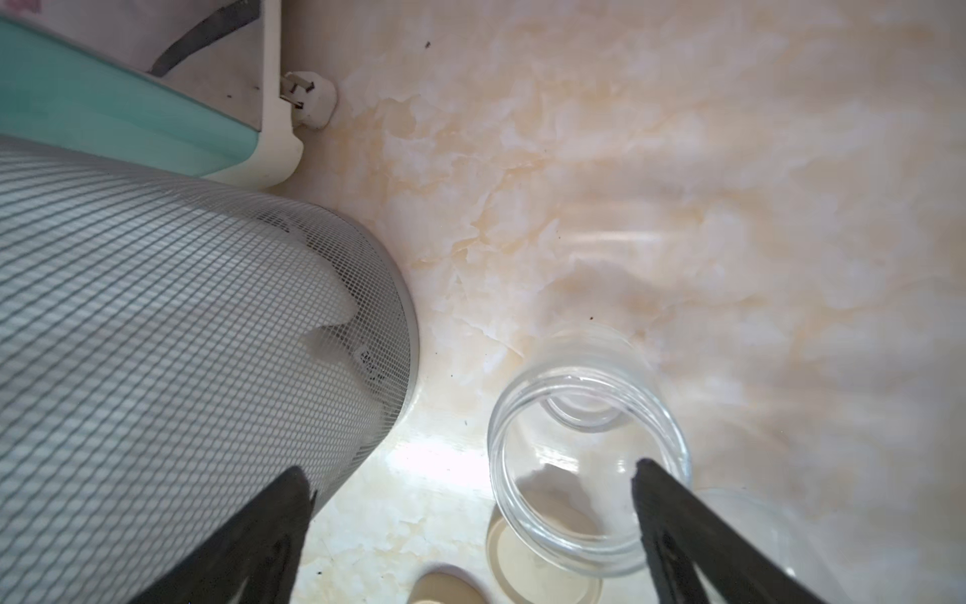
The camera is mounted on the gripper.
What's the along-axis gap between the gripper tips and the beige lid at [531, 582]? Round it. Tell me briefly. The beige lid at [531, 582]: 7 centimetres.
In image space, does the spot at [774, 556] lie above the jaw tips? No.
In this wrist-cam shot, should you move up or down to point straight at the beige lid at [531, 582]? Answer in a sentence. The answer is down.
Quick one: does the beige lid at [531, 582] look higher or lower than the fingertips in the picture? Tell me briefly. In the picture, the beige lid at [531, 582] appears lower than the fingertips.
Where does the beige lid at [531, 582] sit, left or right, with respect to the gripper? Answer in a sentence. The answer is right.
